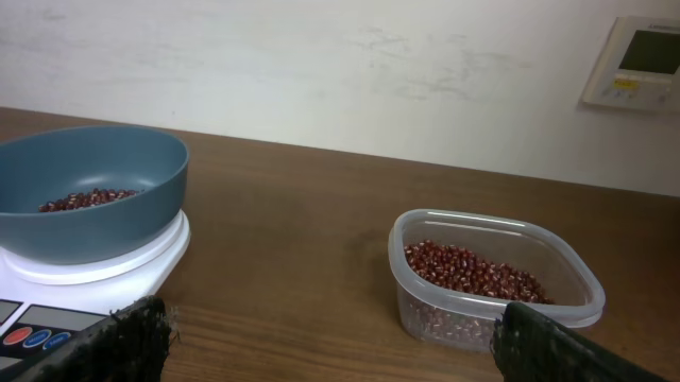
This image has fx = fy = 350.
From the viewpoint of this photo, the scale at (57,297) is two hundred sixty-seven millimetres away.
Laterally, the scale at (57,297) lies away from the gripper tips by two hundred nineteen millimetres to the left.
